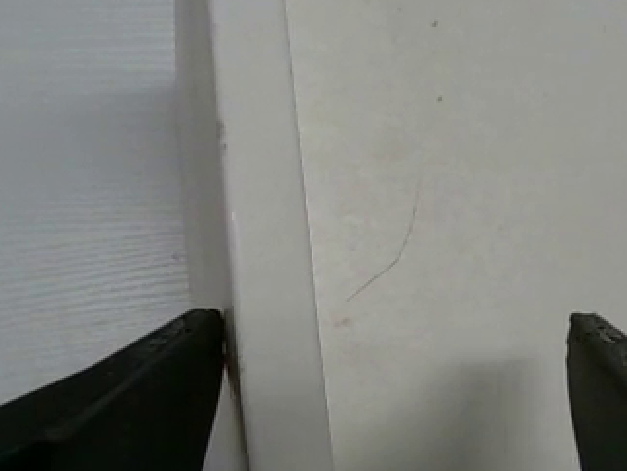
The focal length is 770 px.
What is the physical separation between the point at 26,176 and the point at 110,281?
0.219ft

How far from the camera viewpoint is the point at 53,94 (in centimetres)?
41.3

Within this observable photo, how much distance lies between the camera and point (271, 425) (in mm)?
135

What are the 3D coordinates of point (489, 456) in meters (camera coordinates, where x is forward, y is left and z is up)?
(0.170, -0.040, -0.051)

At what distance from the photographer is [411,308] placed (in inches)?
6.85

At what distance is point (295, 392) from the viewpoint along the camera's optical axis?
0.137m

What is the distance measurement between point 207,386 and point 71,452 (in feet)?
0.172

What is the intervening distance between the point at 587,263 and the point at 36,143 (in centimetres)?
30.9

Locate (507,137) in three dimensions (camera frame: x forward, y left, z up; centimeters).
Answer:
(18.6, -4.8, 2.5)

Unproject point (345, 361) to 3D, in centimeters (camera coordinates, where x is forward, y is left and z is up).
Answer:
(16.9, -0.7, -2.8)

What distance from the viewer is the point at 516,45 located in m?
0.192

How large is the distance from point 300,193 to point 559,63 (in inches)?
3.53

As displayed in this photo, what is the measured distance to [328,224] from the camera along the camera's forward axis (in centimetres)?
17.4

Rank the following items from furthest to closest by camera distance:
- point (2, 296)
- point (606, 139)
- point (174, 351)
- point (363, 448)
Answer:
point (2, 296), point (606, 139), point (363, 448), point (174, 351)

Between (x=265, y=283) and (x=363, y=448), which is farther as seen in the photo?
(x=363, y=448)

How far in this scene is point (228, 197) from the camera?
142mm

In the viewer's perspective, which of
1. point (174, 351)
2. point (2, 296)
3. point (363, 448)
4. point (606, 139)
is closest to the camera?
point (174, 351)

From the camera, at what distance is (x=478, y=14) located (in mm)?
191

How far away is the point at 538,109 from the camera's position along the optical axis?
18.9 centimetres

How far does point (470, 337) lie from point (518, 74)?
0.224ft

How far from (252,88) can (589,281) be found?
9.5 centimetres

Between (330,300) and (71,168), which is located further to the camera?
(71,168)

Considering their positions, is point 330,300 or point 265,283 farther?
point 330,300
